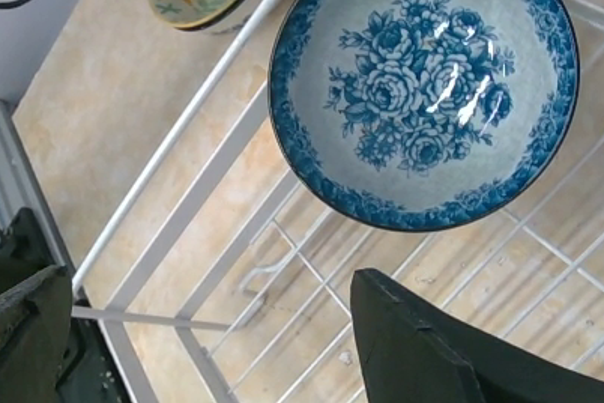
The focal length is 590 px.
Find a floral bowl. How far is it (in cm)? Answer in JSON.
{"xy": [425, 69], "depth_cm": 27.1}
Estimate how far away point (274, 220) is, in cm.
39.1
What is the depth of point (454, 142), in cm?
26.6
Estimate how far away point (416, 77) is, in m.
0.273
